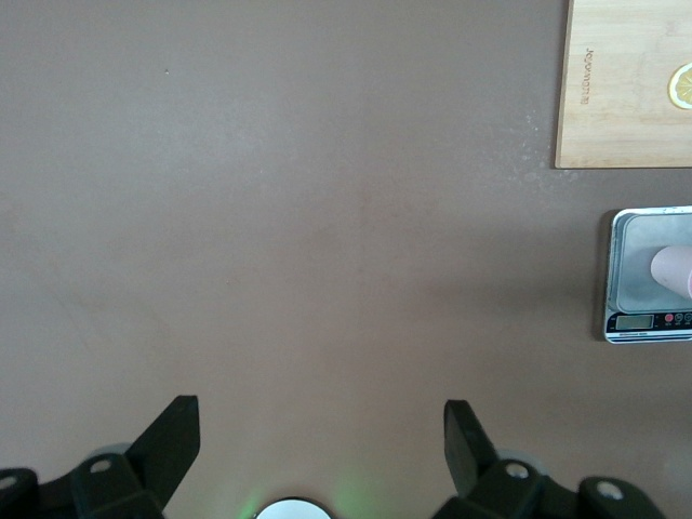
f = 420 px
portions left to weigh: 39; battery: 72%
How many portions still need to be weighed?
39 portions
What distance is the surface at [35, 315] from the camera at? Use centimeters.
about 65.6 cm
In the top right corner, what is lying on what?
A lemon slice is lying on a wooden board.
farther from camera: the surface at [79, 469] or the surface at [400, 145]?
the surface at [400, 145]
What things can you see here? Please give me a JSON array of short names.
["wooden board", "lemon slice", "digital scale", "pale pink cylinder", "black gripper fingers", "round white light or disc"]
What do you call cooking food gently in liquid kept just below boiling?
Simmering
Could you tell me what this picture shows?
A mostly bare brownish-grey surface is seen from above, with a wooden board holding a lemon slice and a digital scale holding a pale cylinder at the right, and black gripper fingers at the bottom.
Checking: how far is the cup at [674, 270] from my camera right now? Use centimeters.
about 53.0 cm
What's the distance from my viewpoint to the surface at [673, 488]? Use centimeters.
about 71.0 cm
